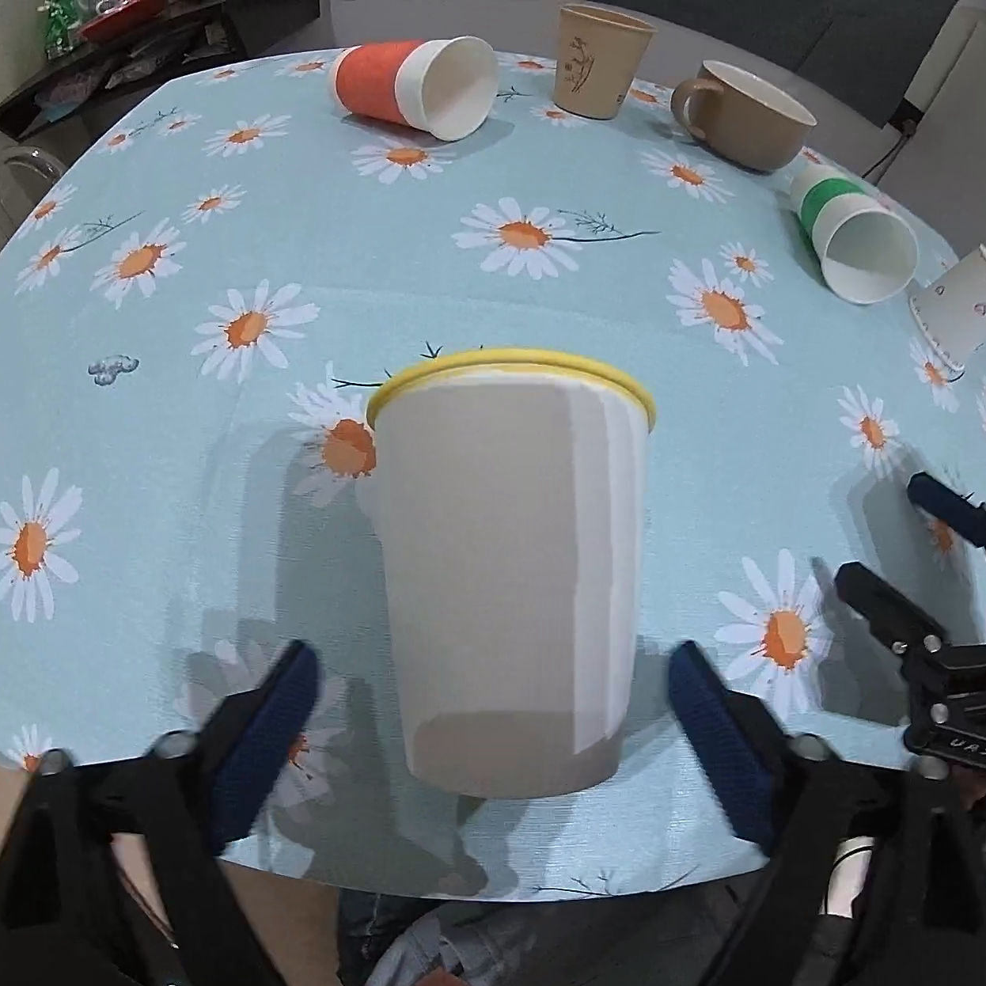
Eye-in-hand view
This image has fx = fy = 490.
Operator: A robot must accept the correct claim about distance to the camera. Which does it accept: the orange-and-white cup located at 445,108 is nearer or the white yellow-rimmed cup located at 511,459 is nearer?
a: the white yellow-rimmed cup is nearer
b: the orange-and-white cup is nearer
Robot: a: the white yellow-rimmed cup is nearer
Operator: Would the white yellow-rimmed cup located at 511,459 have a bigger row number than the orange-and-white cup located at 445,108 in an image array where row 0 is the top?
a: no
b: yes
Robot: b: yes
